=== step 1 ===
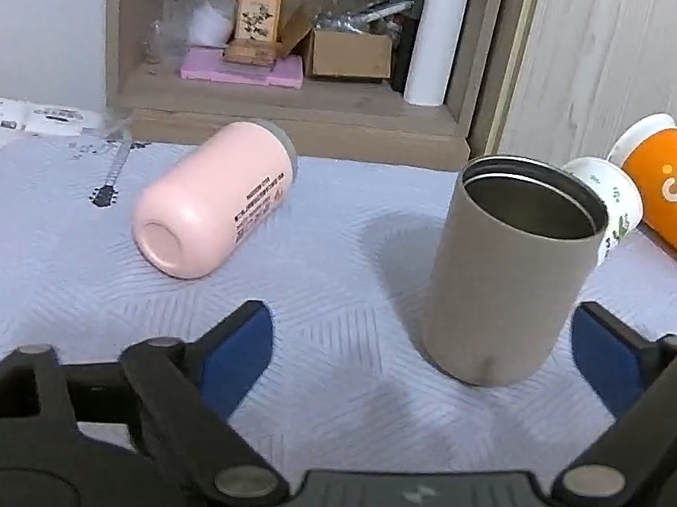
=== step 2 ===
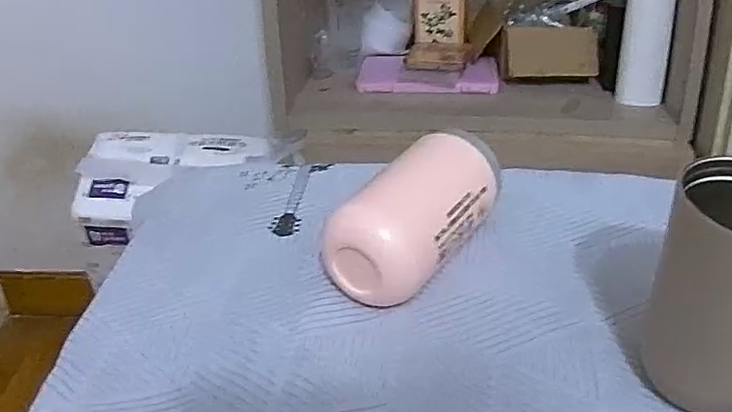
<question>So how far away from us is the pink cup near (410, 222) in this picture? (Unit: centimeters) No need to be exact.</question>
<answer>35</answer>
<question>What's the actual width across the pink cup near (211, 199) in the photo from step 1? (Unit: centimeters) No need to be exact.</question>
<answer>6</answer>
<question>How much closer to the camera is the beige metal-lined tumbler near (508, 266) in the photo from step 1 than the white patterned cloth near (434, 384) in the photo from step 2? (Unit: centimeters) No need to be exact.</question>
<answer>7</answer>
